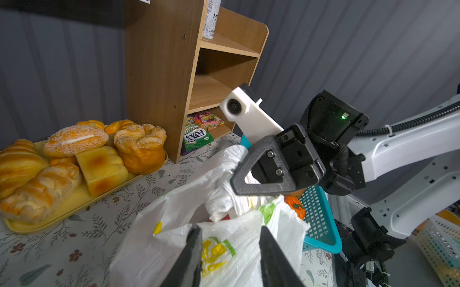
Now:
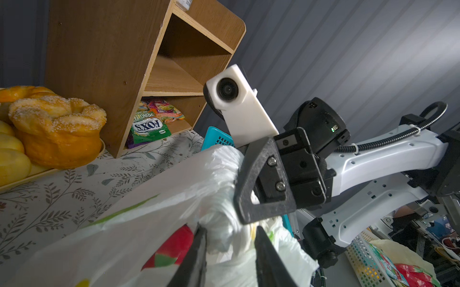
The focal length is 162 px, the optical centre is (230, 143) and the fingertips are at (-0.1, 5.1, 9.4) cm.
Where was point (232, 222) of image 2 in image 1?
[230, 194]
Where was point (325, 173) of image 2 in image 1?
[349, 159]
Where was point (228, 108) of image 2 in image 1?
[238, 119]
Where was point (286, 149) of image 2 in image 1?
[287, 142]
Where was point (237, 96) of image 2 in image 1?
[241, 110]
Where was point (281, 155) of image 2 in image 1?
[282, 147]
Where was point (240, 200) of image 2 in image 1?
[234, 181]
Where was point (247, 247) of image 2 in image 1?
[245, 210]
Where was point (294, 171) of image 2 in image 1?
[293, 159]
